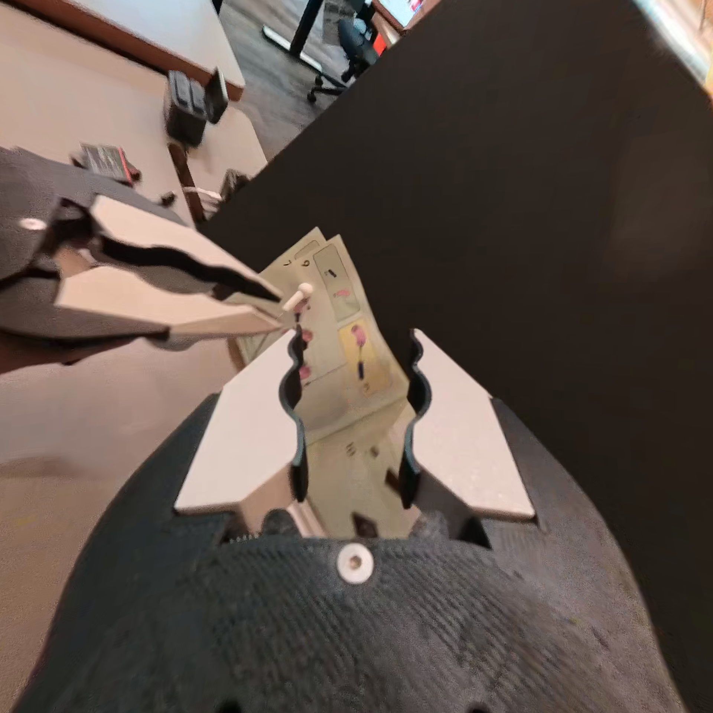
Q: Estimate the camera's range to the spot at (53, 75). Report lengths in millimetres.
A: 380 millimeters
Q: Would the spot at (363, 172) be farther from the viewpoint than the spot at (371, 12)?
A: No
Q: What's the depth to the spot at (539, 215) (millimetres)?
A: 159 millimeters
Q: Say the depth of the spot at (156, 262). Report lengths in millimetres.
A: 163 millimeters
